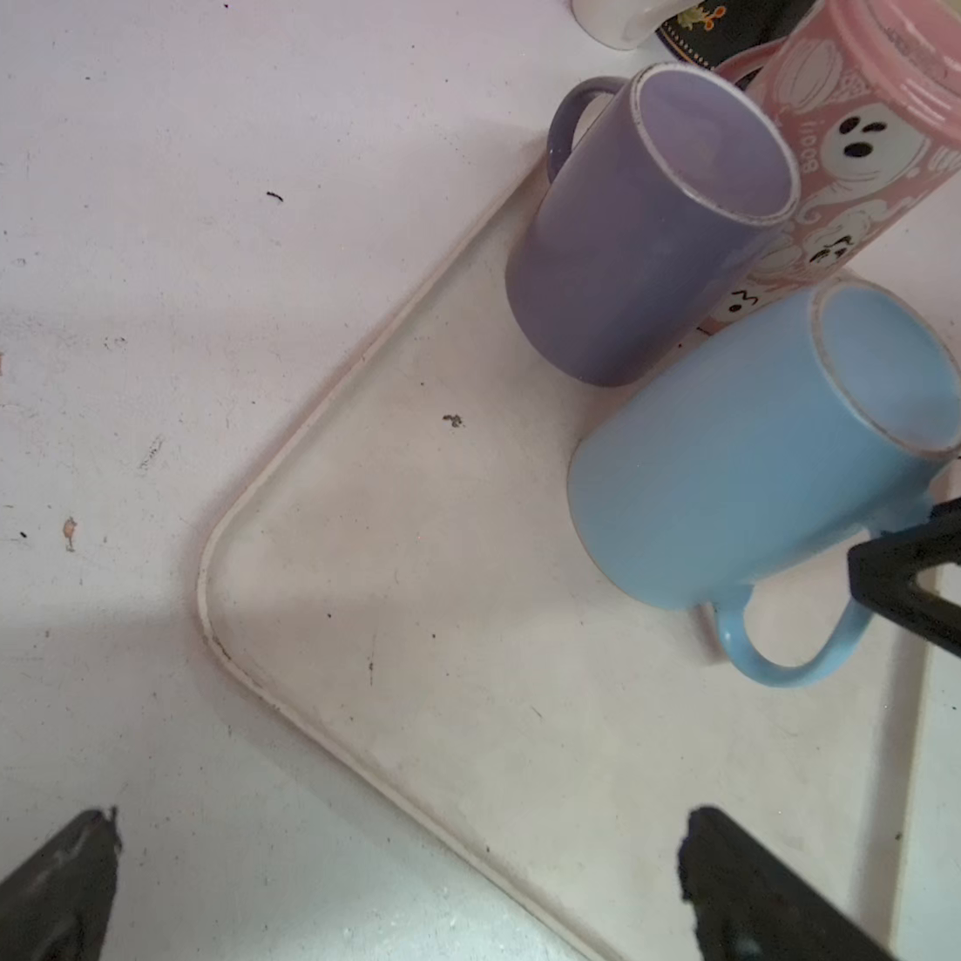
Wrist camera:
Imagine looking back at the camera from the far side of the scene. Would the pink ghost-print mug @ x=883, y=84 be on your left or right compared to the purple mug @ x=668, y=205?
left
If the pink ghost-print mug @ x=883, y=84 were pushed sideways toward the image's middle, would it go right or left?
left
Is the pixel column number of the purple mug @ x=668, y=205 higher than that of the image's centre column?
yes
